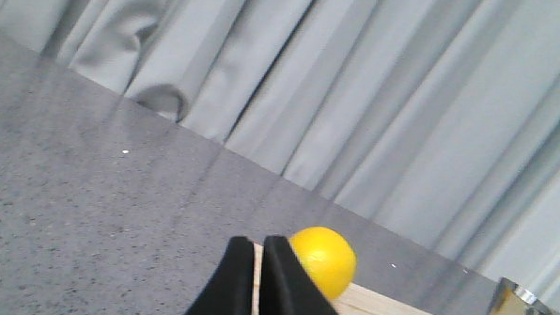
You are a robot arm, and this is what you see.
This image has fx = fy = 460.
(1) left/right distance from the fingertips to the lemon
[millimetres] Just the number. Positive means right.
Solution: 61
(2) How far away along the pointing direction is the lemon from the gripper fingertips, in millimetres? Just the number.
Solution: 236
